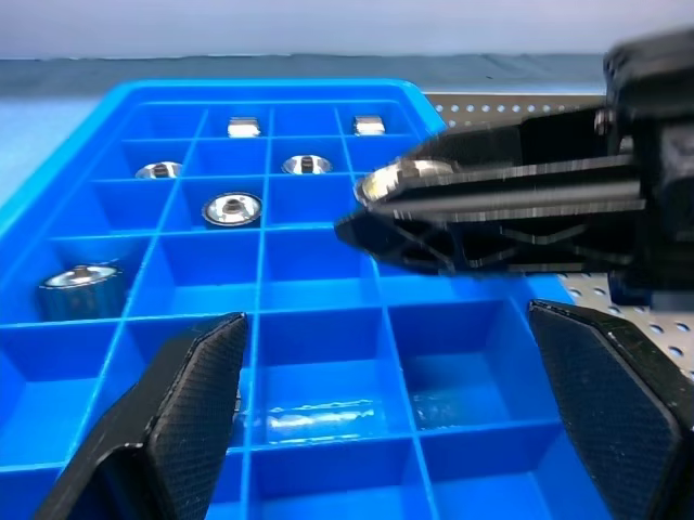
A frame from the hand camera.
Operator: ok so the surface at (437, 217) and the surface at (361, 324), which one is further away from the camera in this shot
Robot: the surface at (361, 324)
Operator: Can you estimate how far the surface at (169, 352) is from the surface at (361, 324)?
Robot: roughly 115mm
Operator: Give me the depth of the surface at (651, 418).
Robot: roughly 61mm
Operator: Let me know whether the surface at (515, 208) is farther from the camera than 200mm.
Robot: no
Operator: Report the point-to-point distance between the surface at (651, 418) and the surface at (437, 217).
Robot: roughly 57mm
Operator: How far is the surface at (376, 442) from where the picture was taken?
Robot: roughly 134mm
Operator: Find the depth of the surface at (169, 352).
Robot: roughly 76mm
